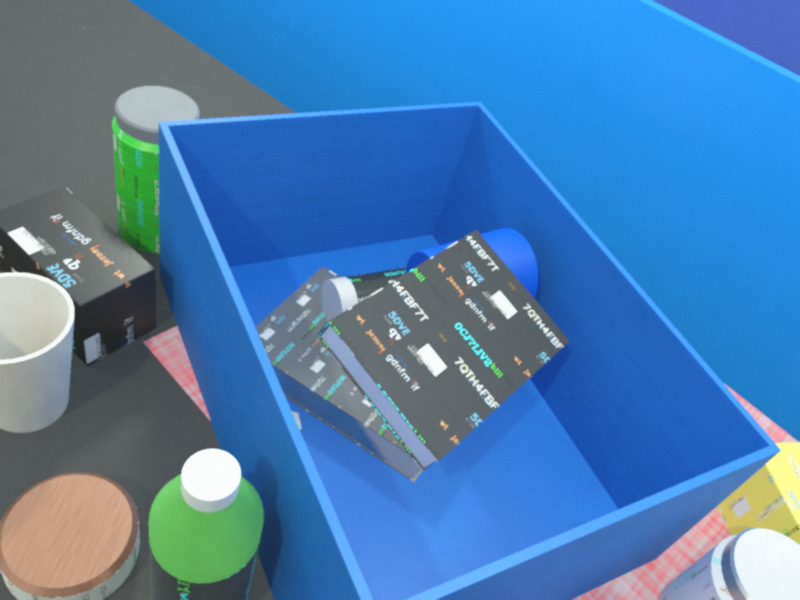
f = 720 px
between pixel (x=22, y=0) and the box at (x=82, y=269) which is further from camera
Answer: pixel (x=22, y=0)
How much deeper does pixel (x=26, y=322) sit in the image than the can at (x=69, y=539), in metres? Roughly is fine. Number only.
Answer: 0.08
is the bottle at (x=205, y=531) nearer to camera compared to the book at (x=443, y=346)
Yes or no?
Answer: Yes.
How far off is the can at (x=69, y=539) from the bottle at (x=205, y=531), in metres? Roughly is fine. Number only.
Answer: 0.13
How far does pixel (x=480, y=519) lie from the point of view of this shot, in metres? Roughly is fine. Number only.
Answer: 0.57
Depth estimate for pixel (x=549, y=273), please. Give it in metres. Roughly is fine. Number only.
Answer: 0.63
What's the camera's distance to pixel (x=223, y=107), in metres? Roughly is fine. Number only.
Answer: 0.88
